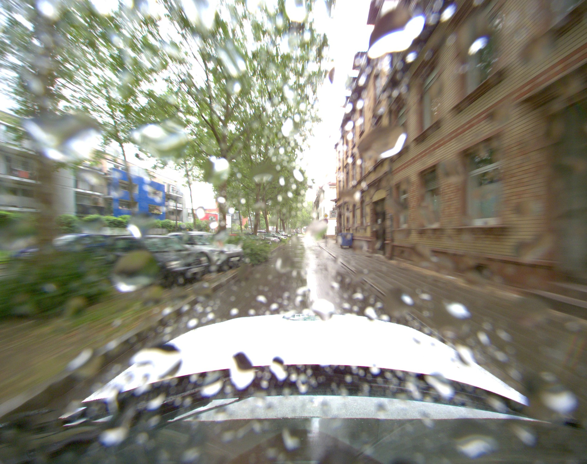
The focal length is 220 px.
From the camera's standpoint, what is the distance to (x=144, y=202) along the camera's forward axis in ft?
119

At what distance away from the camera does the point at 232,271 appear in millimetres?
8252

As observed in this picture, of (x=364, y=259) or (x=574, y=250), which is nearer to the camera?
(x=574, y=250)

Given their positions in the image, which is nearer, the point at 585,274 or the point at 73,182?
the point at 585,274

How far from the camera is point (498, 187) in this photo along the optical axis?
4911 mm

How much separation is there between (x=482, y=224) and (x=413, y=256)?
11.6ft

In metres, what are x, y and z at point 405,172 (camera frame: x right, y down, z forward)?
(4.57, -2.46, 9.33)

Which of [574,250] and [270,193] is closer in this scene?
[574,250]

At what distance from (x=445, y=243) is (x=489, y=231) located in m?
1.63

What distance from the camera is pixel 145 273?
633 centimetres

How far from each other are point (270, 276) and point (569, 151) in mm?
7399

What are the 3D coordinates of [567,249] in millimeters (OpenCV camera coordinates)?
(4912, 335, 3990)

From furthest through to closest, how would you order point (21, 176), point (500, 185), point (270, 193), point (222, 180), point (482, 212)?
point (270, 193)
point (21, 176)
point (222, 180)
point (482, 212)
point (500, 185)

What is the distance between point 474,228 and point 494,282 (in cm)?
135

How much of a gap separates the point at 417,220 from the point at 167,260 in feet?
28.2

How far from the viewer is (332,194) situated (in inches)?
1609

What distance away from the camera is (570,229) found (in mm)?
3991

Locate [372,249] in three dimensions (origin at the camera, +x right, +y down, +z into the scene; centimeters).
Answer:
(458, 115, 1348)

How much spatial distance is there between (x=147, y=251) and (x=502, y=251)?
9004 millimetres

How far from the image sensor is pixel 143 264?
21.0ft

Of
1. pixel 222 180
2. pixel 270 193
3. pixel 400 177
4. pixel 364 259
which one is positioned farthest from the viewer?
pixel 270 193

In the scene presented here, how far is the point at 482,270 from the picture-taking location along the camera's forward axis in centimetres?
581

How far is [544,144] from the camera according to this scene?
403 centimetres
